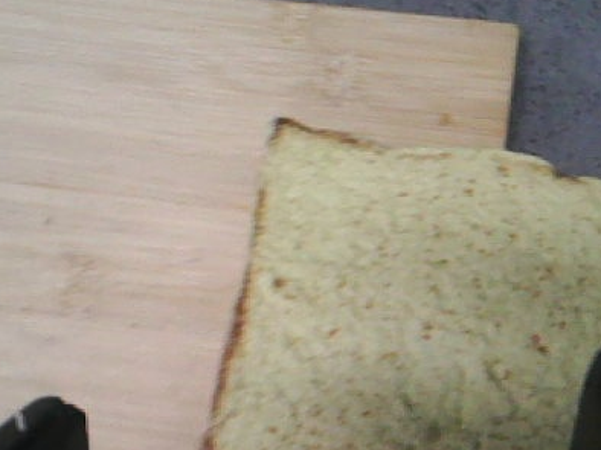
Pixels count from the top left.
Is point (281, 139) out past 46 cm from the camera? No
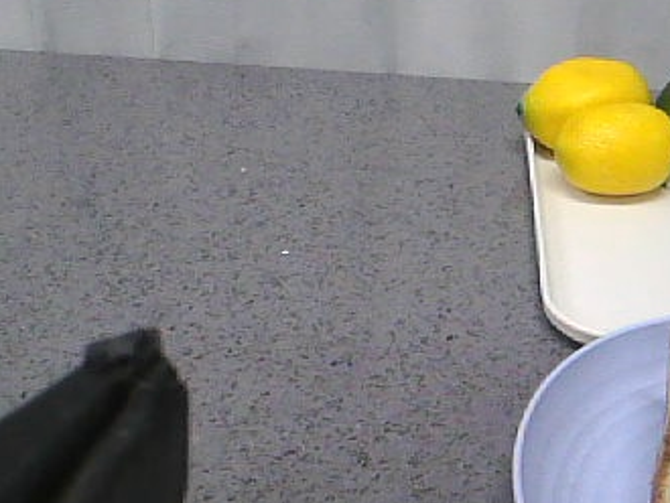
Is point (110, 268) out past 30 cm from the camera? Yes
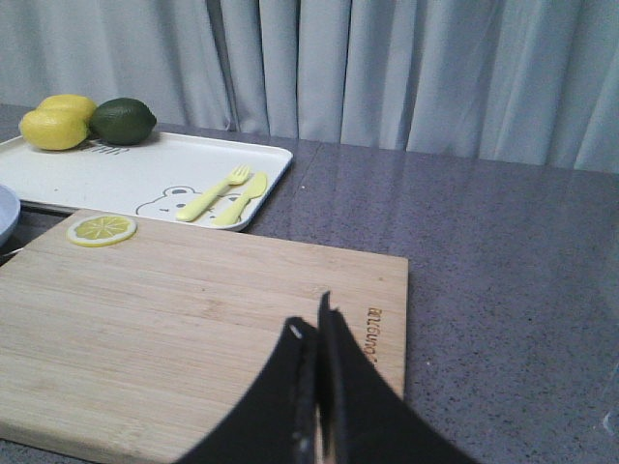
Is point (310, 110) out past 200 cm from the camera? No
